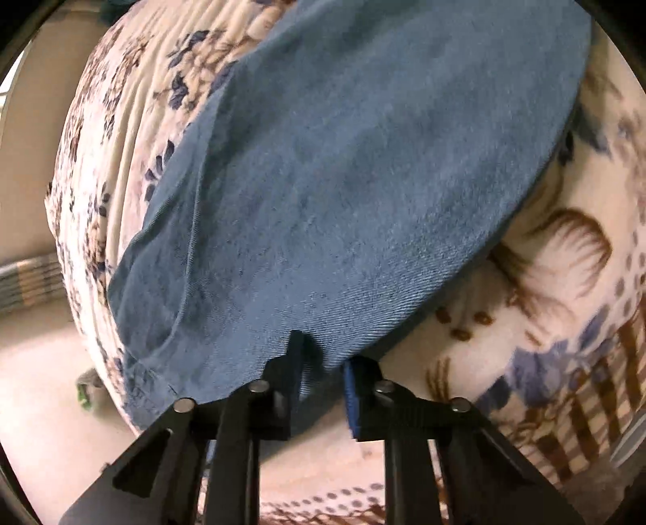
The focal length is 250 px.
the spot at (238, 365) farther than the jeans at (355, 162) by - 3.5 cm
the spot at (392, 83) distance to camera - 9.1 cm
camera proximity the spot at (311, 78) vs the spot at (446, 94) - the spot at (446, 94)
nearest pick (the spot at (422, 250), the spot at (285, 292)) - the spot at (422, 250)
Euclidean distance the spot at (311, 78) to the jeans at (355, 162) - 6.4 cm
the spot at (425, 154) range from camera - 8.9 cm
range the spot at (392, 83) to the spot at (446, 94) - 2.7 cm
